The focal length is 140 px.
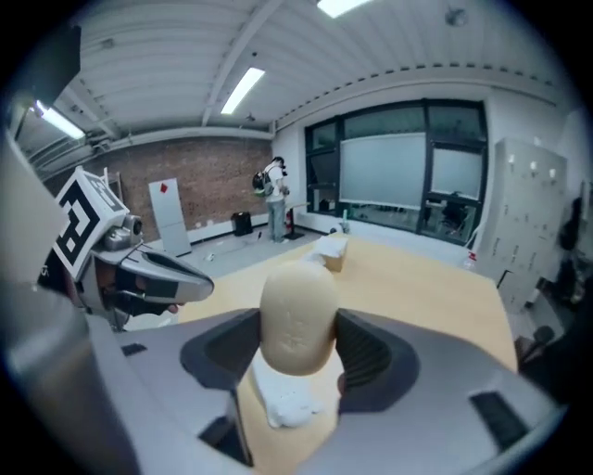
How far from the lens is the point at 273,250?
2.464 metres

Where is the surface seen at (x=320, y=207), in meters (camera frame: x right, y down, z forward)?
(0.564, -0.856, 3.522)

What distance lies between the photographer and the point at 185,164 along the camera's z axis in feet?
7.612

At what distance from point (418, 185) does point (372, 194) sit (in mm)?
814

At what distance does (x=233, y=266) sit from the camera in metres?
2.010

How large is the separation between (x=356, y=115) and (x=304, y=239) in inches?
105.65

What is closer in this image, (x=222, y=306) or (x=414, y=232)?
(x=222, y=306)

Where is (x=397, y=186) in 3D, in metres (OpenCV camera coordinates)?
(1.643, -0.885, 1.938)

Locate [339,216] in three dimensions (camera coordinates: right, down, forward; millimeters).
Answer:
(915, -530, 3001)

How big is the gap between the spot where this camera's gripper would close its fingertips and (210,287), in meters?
0.103

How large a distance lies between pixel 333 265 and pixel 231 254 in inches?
89.98

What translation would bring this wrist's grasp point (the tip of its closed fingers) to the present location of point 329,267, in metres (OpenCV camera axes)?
(0.128, 0.053, 0.426)

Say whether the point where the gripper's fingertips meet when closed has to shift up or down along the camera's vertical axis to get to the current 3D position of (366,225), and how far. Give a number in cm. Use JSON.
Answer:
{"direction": "up", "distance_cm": 32.2}

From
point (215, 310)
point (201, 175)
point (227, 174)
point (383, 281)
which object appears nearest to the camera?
point (215, 310)

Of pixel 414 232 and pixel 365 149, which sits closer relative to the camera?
pixel 414 232

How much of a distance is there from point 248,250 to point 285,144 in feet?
8.898

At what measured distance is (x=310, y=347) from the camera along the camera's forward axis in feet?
0.313

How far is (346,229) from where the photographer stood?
251.3 centimetres

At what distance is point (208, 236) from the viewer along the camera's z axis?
307.5 cm

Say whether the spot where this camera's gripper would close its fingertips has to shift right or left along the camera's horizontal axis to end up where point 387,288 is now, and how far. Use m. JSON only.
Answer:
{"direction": "right", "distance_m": 0.314}

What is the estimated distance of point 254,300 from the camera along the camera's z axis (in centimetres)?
40.8

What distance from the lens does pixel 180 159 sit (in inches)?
86.84

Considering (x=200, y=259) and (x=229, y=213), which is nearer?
(x=200, y=259)

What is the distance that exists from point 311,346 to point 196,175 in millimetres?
3685

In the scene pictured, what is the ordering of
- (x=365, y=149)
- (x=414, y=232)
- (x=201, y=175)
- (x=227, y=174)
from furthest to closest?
(x=227, y=174) → (x=201, y=175) → (x=365, y=149) → (x=414, y=232)

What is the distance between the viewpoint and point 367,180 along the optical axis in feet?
7.570

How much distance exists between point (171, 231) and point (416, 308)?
10.659ft
